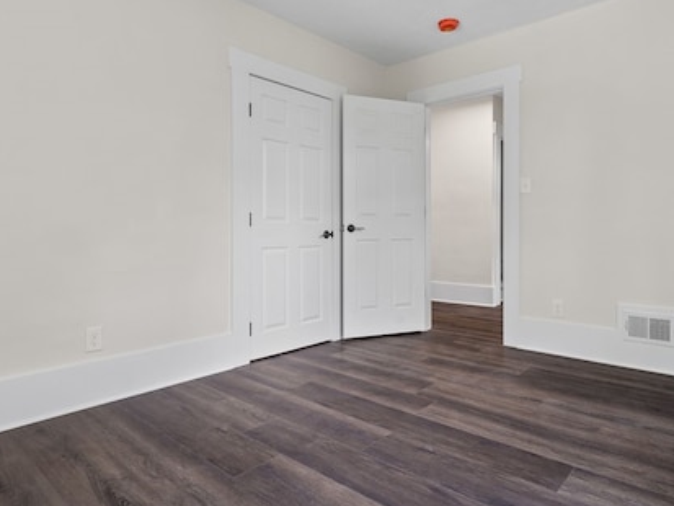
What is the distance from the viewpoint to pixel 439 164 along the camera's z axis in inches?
220

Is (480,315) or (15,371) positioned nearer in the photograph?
(15,371)

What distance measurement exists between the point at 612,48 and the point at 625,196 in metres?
1.05

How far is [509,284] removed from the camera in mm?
3328

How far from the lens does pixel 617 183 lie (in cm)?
279

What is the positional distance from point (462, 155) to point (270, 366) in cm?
371

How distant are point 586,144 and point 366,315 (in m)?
2.22

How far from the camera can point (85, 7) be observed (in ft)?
7.83

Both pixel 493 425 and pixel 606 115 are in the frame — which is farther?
pixel 606 115

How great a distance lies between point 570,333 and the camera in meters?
3.04

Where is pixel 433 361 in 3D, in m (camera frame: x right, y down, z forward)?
(0.70, 0.76, 3.06)

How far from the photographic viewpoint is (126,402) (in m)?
2.53

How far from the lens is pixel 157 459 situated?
1.90 metres

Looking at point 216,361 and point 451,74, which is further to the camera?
point 451,74

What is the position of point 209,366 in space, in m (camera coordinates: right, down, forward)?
(-0.81, 0.73, 2.96)

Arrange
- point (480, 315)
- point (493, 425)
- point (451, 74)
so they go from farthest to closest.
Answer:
point (480, 315) → point (451, 74) → point (493, 425)

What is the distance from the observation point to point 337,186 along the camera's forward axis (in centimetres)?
372

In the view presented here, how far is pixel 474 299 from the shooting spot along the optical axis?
5.29 m

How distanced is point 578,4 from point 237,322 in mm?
3303

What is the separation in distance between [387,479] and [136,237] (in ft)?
6.29

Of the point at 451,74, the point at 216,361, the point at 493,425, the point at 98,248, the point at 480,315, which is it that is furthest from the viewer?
the point at 480,315

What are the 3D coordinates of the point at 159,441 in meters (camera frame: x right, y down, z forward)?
(-0.78, 0.83, 2.06)

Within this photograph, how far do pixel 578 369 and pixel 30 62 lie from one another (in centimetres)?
362
